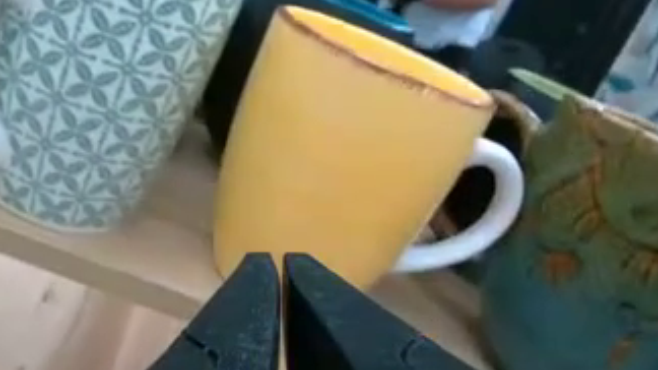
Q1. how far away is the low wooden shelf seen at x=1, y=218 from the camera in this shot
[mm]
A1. Depth: 241 millimetres.

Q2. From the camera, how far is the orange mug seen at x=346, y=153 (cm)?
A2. I'd estimate 23.7 centimetres.

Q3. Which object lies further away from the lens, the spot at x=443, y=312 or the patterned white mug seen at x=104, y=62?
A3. The more distant is the spot at x=443, y=312.

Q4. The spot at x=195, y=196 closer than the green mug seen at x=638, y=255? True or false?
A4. false

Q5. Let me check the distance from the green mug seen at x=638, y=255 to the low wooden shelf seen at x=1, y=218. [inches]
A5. Roughly 9.4 inches in a straight line.

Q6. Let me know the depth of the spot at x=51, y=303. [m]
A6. That's 0.470 metres.

